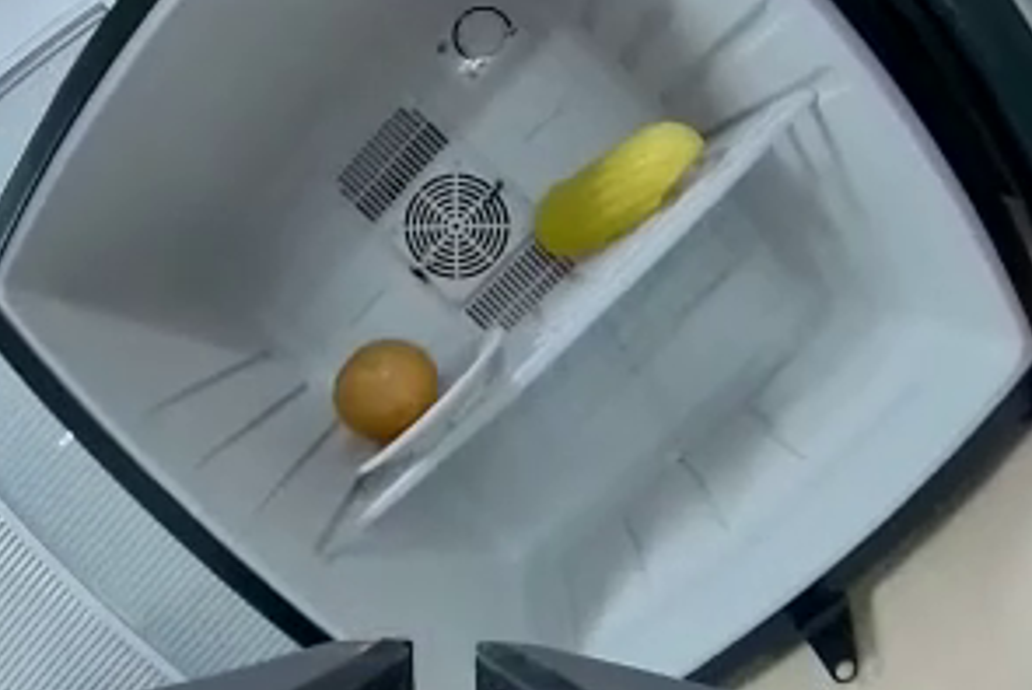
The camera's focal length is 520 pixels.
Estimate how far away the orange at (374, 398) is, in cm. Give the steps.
Physical size ≈ 6.7 cm
Endpoints: (346, 427), (423, 350)
Apparent size = √((423 − 346)² + (427 − 350)²) = 109 px
Depth = focal length × physical size / apparent size = 520 × 6.7 / 109 = 32.0 cm
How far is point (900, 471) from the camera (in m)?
0.215
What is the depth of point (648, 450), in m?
0.420
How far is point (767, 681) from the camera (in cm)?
24.4
